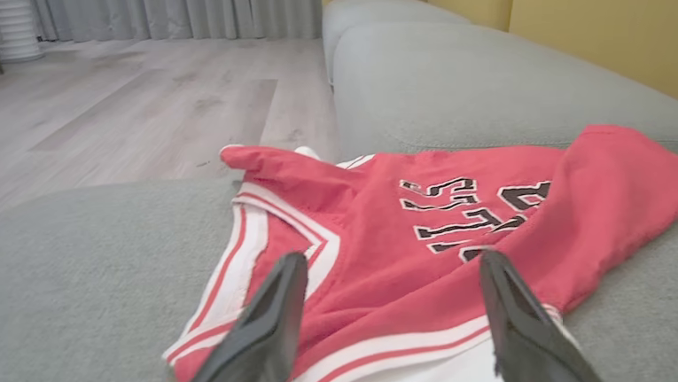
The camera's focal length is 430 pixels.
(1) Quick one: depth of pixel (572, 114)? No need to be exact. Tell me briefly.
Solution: The camera's distance to pixel (572, 114) comes out to 2 ft.
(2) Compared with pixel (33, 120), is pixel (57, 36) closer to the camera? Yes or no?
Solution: No
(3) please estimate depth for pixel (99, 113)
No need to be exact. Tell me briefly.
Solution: Pixel (99, 113) is at a depth of 6 ft.
